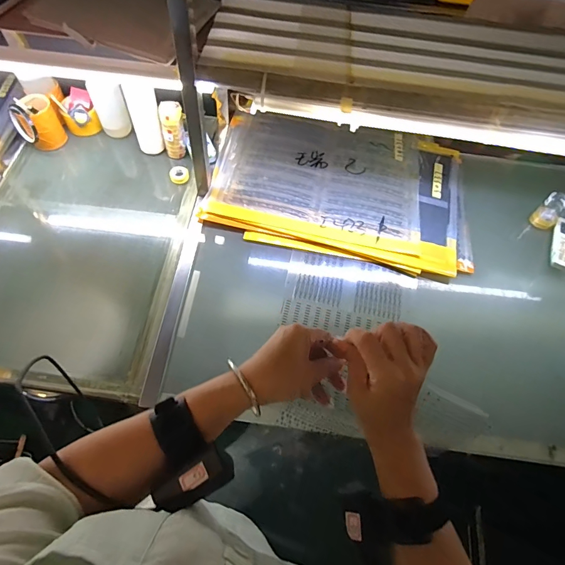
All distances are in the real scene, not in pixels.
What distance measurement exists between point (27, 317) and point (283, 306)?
52.6cm

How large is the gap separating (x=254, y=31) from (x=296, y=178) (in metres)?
0.33

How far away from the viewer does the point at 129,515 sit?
0.28 metres

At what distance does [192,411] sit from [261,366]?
0.255 feet

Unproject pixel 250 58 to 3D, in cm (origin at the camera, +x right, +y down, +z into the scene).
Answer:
(-6.0, -40.3, 65.5)

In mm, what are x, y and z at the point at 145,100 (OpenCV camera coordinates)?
(-330, -436, 858)

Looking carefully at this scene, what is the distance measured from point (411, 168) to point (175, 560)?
0.96 metres

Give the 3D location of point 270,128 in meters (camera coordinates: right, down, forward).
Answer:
(-0.036, -0.422, 0.999)

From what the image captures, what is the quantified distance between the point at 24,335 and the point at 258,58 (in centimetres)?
69.8

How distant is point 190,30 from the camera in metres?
0.59

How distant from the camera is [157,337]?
70.1cm

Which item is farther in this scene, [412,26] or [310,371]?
[412,26]

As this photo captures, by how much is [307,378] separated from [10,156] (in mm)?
940

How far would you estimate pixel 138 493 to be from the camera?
0.32 m

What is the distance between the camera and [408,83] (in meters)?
0.63

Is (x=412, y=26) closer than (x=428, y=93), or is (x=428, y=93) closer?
(x=428, y=93)

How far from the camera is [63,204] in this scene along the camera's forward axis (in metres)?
0.83

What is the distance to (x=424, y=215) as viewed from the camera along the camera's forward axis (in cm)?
93.6

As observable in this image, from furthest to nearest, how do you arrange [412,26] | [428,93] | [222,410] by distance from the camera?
[412,26] → [428,93] → [222,410]

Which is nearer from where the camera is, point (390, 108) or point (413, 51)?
point (390, 108)

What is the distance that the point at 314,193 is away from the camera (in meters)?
0.91

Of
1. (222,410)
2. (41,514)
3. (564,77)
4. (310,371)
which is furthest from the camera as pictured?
(564,77)

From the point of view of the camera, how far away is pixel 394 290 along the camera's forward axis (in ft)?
2.68
